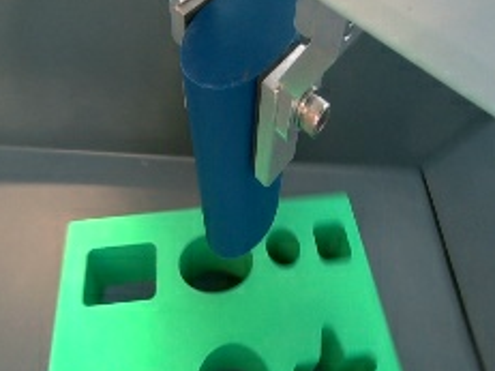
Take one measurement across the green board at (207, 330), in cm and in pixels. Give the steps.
Physical size: about 22.9 cm
Edges: (54, 330), (386, 330)
Size in pixels = 386 - 54 = 332 px
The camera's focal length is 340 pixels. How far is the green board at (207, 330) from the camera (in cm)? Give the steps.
Depth = focal length * physical size / size in pixels = 340 * 22.9 / 332 = 23.5 cm
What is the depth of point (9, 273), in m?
0.297
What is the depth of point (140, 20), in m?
0.286
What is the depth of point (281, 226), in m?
0.269
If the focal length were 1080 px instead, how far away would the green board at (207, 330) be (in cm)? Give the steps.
Depth = focal length * physical size / size in pixels = 1080 * 22.9 / 332 = 74.5 cm
